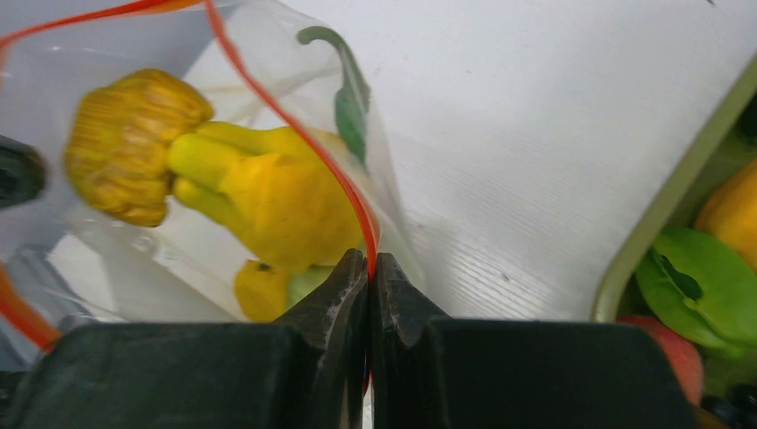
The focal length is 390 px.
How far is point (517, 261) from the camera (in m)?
0.34
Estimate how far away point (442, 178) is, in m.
0.39
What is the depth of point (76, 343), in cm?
3.2
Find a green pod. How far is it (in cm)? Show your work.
Location: (694, 277)
Opposite edges: (679, 334), (733, 251)
Span in the image = sqrt((733 - 679)**2 + (334 - 251)**2) = 99 px
Actual span ~ 6.3 cm
Distance = focal length * actual span / span in the image = 390 * 6.3 / 99 = 24.8 cm
